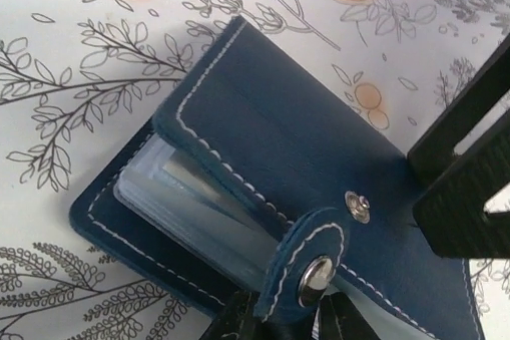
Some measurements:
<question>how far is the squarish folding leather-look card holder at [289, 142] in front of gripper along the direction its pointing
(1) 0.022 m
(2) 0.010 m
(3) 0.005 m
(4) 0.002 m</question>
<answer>(1)</answer>
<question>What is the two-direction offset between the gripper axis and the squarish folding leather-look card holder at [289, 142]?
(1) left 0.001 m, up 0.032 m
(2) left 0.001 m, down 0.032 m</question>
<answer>(1)</answer>
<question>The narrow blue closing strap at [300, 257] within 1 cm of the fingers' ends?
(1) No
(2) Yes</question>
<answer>(1)</answer>
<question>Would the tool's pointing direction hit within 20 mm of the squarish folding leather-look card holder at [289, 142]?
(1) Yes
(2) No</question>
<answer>(2)</answer>
